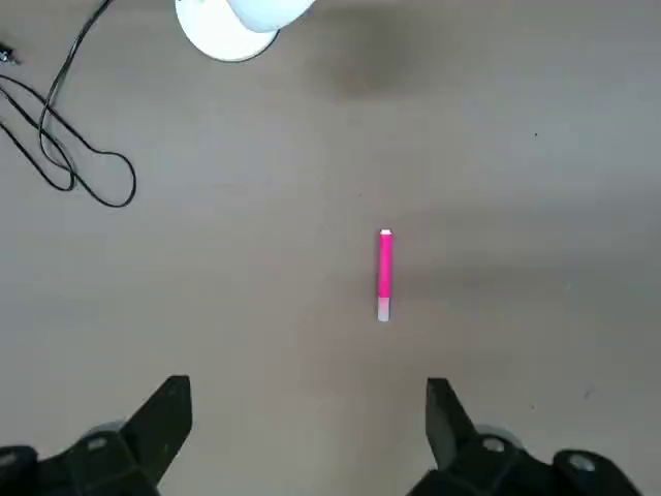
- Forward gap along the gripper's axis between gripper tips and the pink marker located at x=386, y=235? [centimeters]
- 41.6cm
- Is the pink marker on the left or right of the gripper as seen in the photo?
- right
